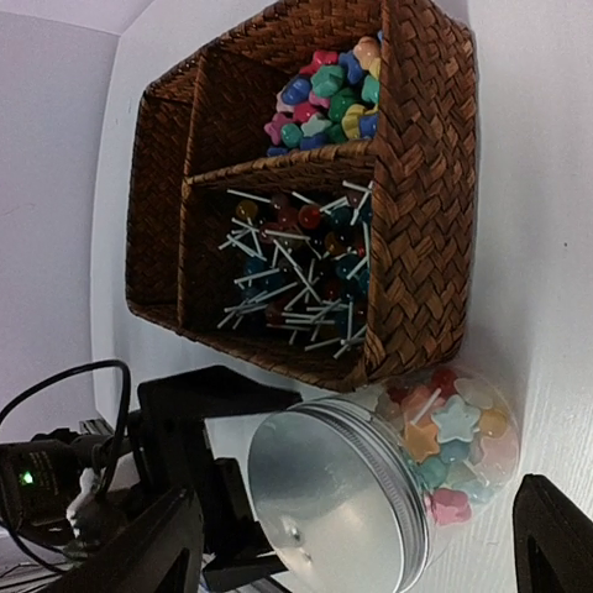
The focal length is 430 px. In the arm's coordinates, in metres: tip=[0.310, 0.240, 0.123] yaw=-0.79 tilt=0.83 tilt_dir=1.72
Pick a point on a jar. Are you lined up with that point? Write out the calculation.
Jar: at (366, 476)
Going straight down, the gripper lands at: (524, 400)
Gap right in the picture ≈ -0.016 m
Gap up in the picture ≈ -0.004 m
Picture right, in the arm's axes = (cos(yaw), sin(yaw)) = (cos(-0.79), sin(-0.79)) = (0.704, -0.710)
Picture up, in the arm's axes = (-sin(yaw), cos(yaw)) = (0.710, 0.704)
Move = gap right × picture right + gap up × picture up = -0.016 × (0.704, -0.710) + (-0.004) × (0.710, 0.704) = (-0.014, 0.009) m
Goal = tip + move = (0.310, 0.240) + (-0.014, 0.009) = (0.296, 0.249) m
Distance to move = √((-0.014)² + 0.009²) = 0.017 m
Lined up (within 0.02 m)? 0.017 < 0.02, so yes
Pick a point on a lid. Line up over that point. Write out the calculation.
Lid: at (339, 503)
Going straight down, the gripper lands at: (524, 400)
Gap right in the picture ≈ -0.028 m
Gap up in the picture ≈ -0.017 m
Picture right, in the arm's axes = (cos(yaw), sin(yaw)) = (cos(-0.79), sin(-0.79)) = (0.704, -0.710)
Picture up, in the arm's axes = (-sin(yaw), cos(yaw)) = (0.710, 0.704)
Move = gap right × picture right + gap up × picture up = -0.028 × (0.704, -0.710) + (-0.017) × (0.710, 0.704) = (-0.032, 0.008) m
Goal = tip + move = (0.310, 0.240) + (-0.032, 0.008) = (0.278, 0.248) m
Distance to move = √((-0.032)² + 0.008²) = 0.033 m
Lined up to begin with (within 0.02 m)? 0.033 ≥ 0.02, so no
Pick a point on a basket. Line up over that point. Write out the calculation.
Basket: at (418, 161)
Going straight down, the gripper lands at: (524, 400)
Gap right in the picture ≈ -0.021 m
Gap up in the picture ≈ 0.104 m
Picture right, in the arm's axes = (cos(yaw), sin(yaw)) = (cos(-0.79), sin(-0.79)) = (0.704, -0.710)
Picture up, in the arm's axes = (-sin(yaw), cos(yaw)) = (0.710, 0.704)
Move = gap right × picture right + gap up × picture up = -0.021 × (0.704, -0.710) + 0.104 × (0.710, 0.704) = (0.059, 0.088) m
Goal = tip + move = (0.310, 0.240) + (0.059, 0.088) = (0.369, 0.328) m
Distance to move = √(0.059² + 0.088²) = 0.106 m
Lined up to begin with (within 0.02 m)? 0.106 ≥ 0.02, so no
